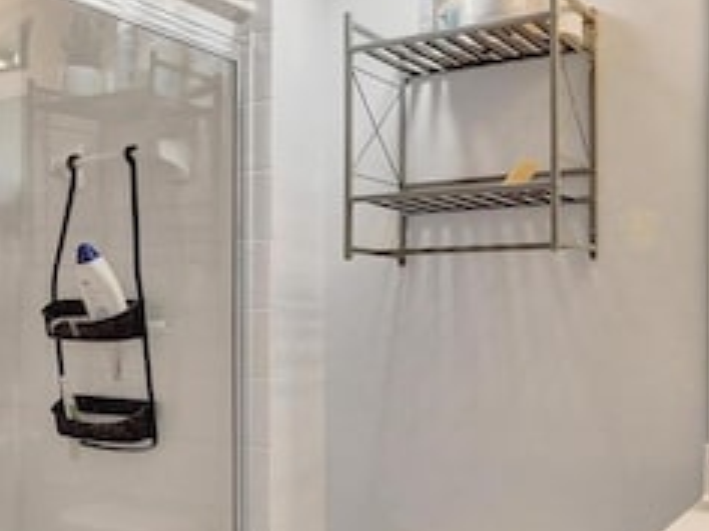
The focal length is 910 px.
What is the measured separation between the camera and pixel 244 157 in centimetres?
221

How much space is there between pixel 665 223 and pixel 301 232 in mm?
856

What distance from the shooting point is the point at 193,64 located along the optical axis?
7.09ft

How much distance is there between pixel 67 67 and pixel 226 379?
2.53ft

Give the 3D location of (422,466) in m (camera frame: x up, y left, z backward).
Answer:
(-0.47, -0.16, -2.10)

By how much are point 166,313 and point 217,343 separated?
14cm

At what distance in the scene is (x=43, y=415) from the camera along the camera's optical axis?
6.50ft

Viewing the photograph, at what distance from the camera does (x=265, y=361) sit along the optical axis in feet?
7.02

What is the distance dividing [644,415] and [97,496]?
1.22 meters

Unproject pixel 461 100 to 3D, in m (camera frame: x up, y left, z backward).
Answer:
(0.37, -0.25, -2.12)

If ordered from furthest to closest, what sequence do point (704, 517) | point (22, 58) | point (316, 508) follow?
point (316, 508), point (22, 58), point (704, 517)

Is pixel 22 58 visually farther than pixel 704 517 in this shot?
Yes

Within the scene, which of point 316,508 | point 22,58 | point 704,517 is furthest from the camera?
point 316,508

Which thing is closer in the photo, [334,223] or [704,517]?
[704,517]

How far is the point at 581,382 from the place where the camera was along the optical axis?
75.8 inches

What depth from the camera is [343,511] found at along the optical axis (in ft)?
7.28

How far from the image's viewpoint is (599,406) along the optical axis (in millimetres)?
1902

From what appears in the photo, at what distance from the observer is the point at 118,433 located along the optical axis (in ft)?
6.80

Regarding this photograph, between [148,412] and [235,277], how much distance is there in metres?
0.37

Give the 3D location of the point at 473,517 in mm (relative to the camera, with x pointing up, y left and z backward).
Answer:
(-574, -270, -2026)

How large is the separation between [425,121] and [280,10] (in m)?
0.43

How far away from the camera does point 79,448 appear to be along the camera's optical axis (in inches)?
80.8
